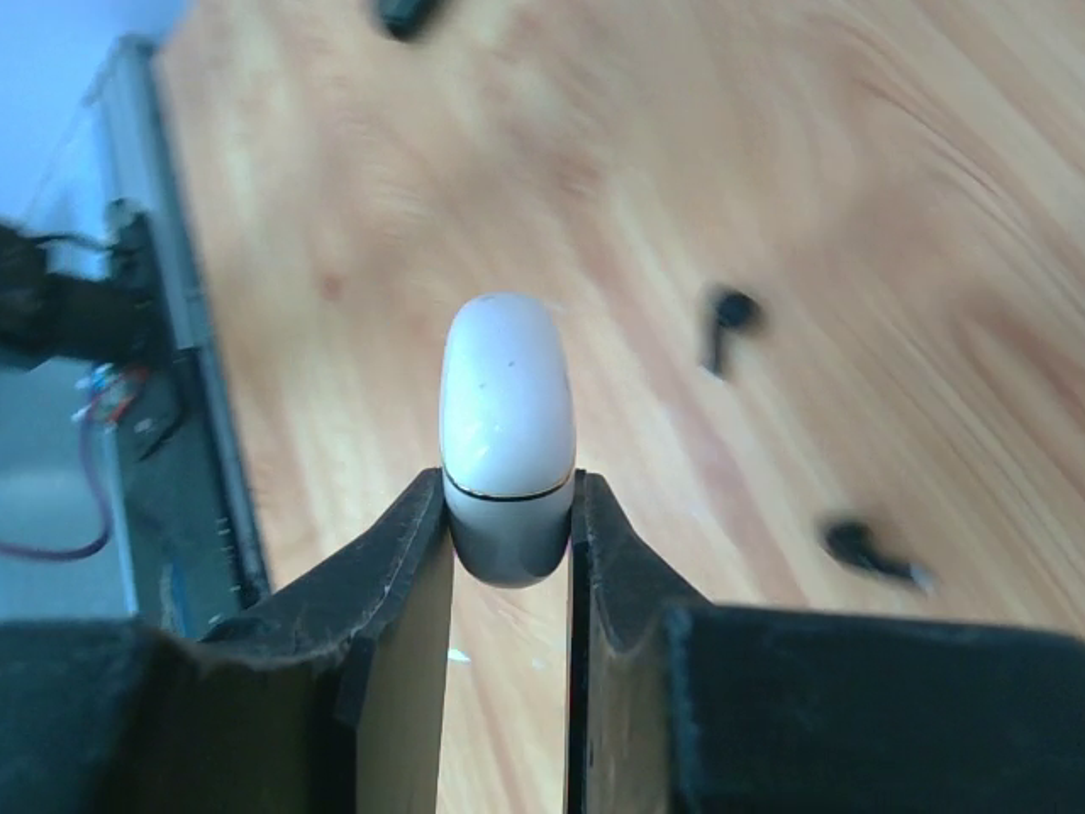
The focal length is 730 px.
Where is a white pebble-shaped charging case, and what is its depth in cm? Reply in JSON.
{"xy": [507, 407], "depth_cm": 11.5}
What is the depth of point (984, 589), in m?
0.203
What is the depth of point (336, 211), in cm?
42.3
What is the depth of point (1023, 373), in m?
0.204
